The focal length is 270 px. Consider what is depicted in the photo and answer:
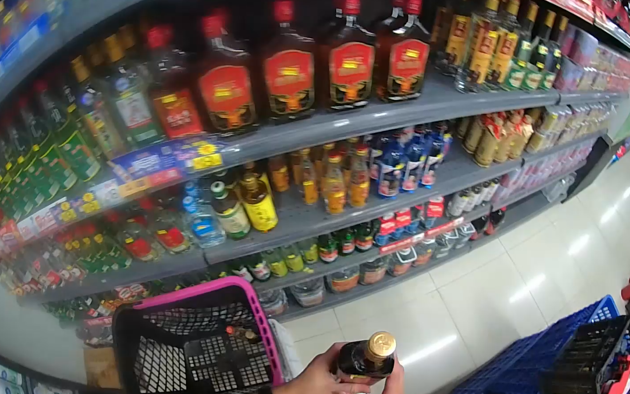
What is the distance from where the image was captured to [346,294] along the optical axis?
129.4 cm

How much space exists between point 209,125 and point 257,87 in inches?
4.21

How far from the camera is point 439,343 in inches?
47.17

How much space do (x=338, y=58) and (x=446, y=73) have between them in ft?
1.237

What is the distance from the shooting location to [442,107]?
54.8 cm

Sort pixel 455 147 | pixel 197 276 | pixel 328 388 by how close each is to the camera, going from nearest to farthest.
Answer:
pixel 328 388, pixel 197 276, pixel 455 147

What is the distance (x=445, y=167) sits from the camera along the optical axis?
2.927 feet

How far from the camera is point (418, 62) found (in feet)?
1.486

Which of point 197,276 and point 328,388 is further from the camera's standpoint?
point 197,276

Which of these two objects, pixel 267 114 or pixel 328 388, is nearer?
pixel 328 388

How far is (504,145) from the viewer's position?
0.785m

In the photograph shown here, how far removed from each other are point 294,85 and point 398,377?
1.630ft

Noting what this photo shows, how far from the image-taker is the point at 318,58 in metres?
0.412

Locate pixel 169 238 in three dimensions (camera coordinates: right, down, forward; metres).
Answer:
(-0.379, 0.107, 0.628)

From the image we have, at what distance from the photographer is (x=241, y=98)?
16.51 inches

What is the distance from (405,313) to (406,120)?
118.3cm

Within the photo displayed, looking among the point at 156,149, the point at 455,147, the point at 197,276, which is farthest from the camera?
the point at 455,147

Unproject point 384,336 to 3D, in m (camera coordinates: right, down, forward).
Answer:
(0.069, 0.149, 0.255)

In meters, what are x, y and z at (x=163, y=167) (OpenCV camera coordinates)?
(-0.281, -0.052, 0.446)

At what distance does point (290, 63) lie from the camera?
0.401m

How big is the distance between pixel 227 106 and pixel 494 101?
0.654 metres

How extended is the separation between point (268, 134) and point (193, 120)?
0.469 ft
